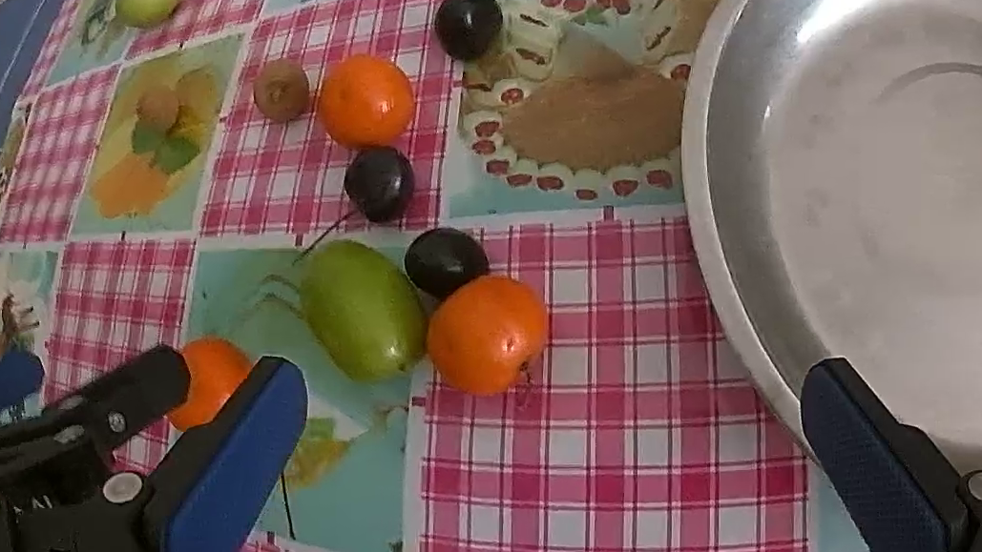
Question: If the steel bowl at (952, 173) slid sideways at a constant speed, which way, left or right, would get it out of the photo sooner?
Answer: right

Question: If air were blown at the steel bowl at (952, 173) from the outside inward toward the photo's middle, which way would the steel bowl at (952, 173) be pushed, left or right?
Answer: left

